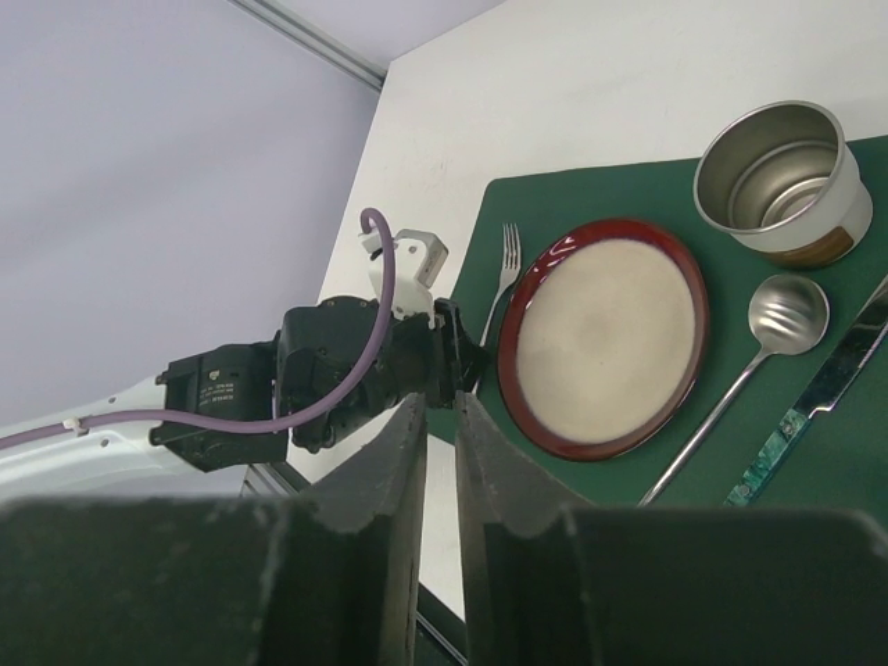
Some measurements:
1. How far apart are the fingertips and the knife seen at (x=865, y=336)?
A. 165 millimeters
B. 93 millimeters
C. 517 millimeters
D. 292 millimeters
D
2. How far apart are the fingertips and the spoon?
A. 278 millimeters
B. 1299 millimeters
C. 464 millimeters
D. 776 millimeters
A
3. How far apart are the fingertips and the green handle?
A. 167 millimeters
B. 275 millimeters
B
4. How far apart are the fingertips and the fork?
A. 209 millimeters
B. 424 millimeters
B
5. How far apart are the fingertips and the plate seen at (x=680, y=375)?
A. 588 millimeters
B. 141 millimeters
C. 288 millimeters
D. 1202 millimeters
C
